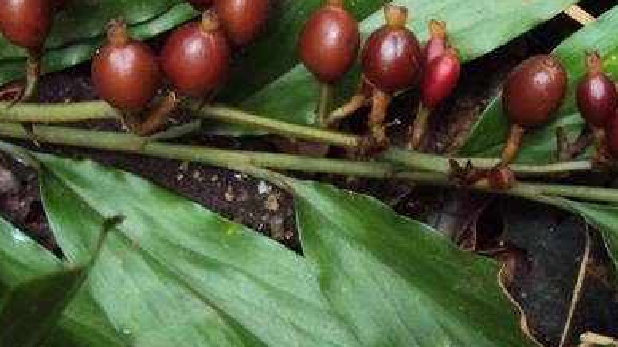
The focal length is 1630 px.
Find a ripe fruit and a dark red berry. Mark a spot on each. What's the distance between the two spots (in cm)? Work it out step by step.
Ripe fruit: pixel (125, 70), depth ≈ 30.2 cm
Dark red berry: pixel (330, 40), depth ≈ 31.0 cm
Difference across the image ≈ 3.9 cm
Depth difference = 31.0 − 30.2 = 0.8 cm
Total distance = √(difference across the image² + depth difference²) = √(3.9² + 0.8²) = 4.0 cm
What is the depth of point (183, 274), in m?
0.330
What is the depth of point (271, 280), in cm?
33.1
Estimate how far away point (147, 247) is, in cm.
33.3
